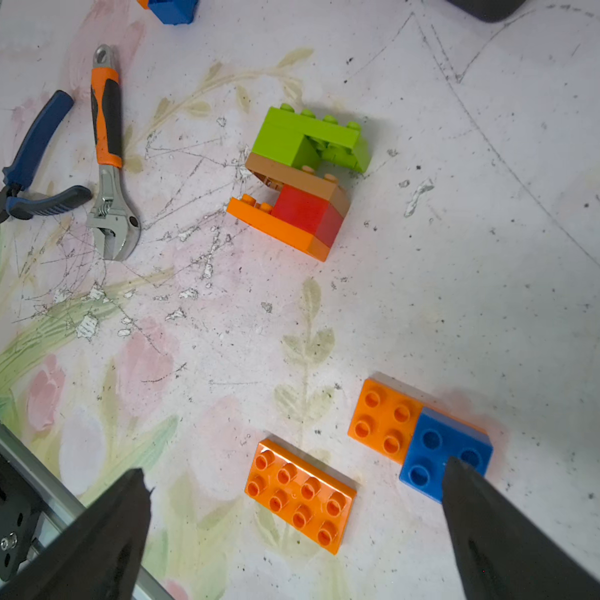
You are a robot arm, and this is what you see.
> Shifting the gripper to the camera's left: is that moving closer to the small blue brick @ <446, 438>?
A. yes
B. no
B
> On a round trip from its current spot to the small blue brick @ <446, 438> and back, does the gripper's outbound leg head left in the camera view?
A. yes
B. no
B
